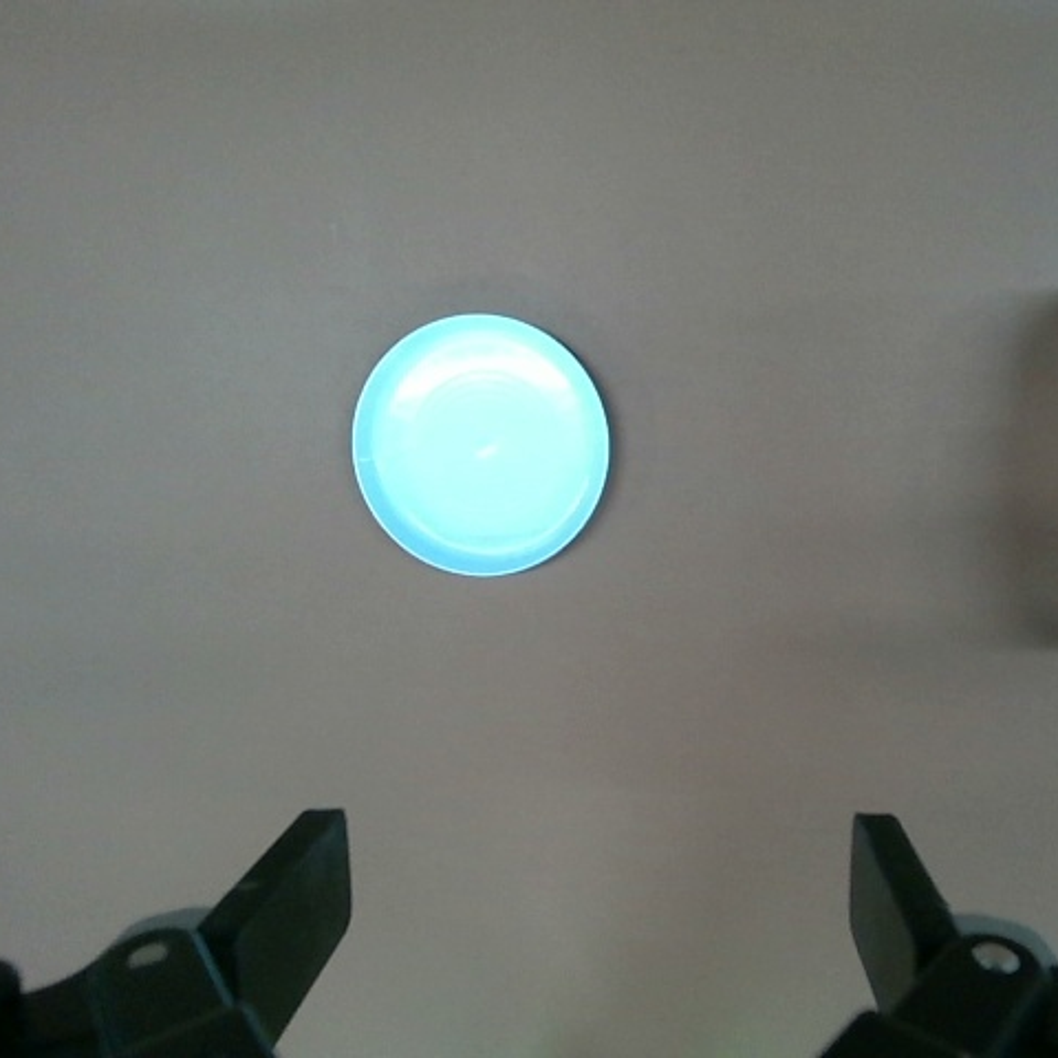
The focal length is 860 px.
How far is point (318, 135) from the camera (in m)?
0.60
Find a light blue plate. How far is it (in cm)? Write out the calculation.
Position in the image: (481, 452)
Edge pixels: (480, 316), (480, 574)
Apparent size = 574 − 316 = 258 px
True size ≈ 18.4 cm
Distance from the camera = focal length × true size ÷ apparent size = 860 × 18.4 ÷ 258 = 61.3 cm
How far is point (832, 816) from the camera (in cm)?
64.9
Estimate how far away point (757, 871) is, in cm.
65.8
